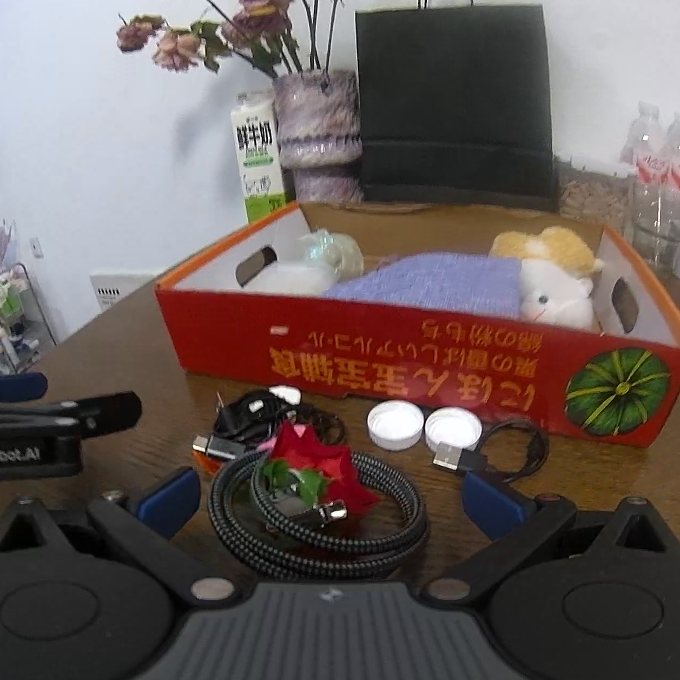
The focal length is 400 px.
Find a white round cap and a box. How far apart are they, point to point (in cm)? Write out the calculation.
White round cap: pixel (396, 423), depth ~ 21.3 cm
Box: pixel (495, 367), depth ~ 19.0 cm
Difference across the image ~ 5.6 cm
Depth difference = 21.3 - 19.0 = 2.3 cm
Total distance = sqrt(difference across the image**2 + depth difference**2) = sqrt(5.6**2 + 2.3**2) = 6.1 cm
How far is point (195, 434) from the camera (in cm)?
23.8
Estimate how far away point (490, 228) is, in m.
0.355
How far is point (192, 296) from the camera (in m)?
0.239
